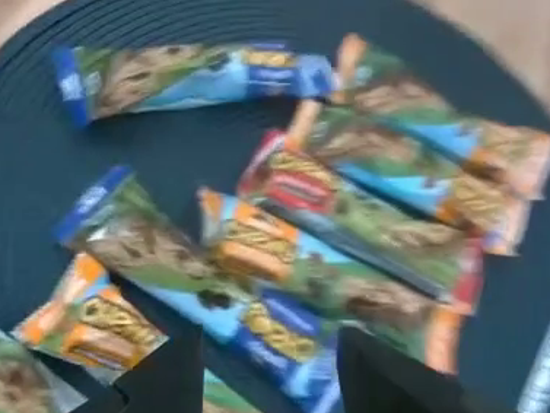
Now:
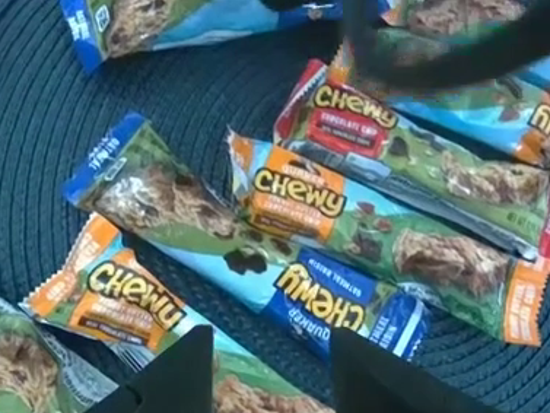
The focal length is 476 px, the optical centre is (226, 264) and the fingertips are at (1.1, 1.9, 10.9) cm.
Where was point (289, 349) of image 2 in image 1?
[250, 376]
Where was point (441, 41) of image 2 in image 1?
[377, 120]
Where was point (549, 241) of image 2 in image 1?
[462, 288]
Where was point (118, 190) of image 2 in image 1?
[105, 233]
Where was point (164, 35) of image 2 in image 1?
[147, 101]
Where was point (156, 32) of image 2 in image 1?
[141, 98]
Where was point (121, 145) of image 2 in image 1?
[108, 193]
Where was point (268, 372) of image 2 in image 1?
[232, 395]
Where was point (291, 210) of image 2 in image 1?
[254, 256]
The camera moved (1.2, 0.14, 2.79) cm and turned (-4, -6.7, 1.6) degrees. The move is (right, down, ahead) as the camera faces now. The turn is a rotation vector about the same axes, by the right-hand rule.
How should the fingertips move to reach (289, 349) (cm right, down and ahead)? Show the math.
Same point in image 1: (250, 376)
Lens distortion: small
Corrected for the turn = (250, 376) rotated by (4, 6.7, -1.6) degrees = (308, 341)
Disparity in x = 308 - 289 = 19 px
Pixels from centre = 308 - 226 = 82 px
Depth = (focal length × move right - pixels from centre × move ahead) / disparity = (476 × 1.2 - 82 × 2.79) / 19 = (571.2 - 228.78) / 19 = 342.42 / 19 = 18.0 cm
Right of the camera = (x - centre x) × depth / focal length = (289 - 226) × 18.0 / 476 = 2.4 cm
Down from the camera = (y - centre y) × depth / focal length = (349 - 264) × 18.0 / 476 = 3.2 cm
Offset = (right, down, depth) - fingertips = (2.4, 3.2, 18.0) - (1.1, 1.9, 10.9) = (1.3, 1.3, 7.1) cm
Would the fingertips close on that exact spot? no
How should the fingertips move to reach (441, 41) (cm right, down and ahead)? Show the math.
Same point in image 1: (377, 120)
Lens distortion: small
Corrected for the turn = (377, 120) rotated by (4, 6.7, -1.6) degrees = (441, 70)
Disparity in y = 70 - 41 = 29 px
Pixels from centre = 70 - 264 = -194 px
Depth = (focal length × move down - pixels from centre × move ahead) / disparity = (476 × 0.14 - (-194) × 2.79) / 29 = (66.64 - (-541.26)) / 29 = 607.9 / 29 = 21.0 cm
Right of the camera = (x - centre x) × depth / focal length = (441 - 226) × 21.0 / 476 = 9.5 cm
Down from the camera = (y - centre y) × depth / focal length = (41 - 264) × 21.0 / 476 = -9.8 cm
Offset = (right, down, depth) - fingertips = (9.5, -9.8, 21.0) - (1.1, 1.9, 10.9) = (8.4, -11.7, 10.1) cm
Would the fingertips close on that exact spot? no
